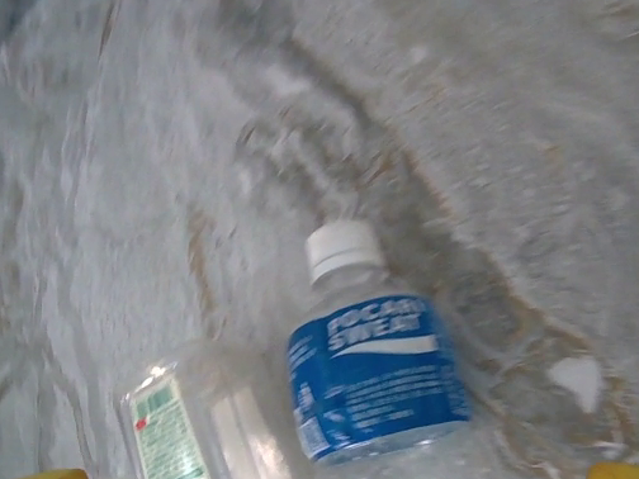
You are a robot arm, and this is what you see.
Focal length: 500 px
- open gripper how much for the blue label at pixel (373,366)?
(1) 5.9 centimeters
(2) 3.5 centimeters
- 1
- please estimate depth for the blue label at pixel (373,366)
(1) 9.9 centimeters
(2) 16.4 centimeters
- 2
